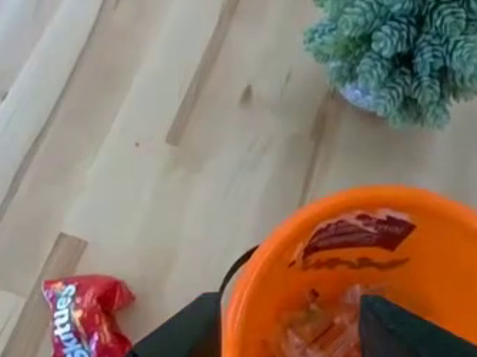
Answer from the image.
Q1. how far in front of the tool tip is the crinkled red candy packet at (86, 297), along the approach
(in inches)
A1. 6.9 in

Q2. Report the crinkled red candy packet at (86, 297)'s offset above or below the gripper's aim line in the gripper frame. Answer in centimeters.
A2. Down 8.9 cm

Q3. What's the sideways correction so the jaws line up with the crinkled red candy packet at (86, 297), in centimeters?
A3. Left 12.0 cm

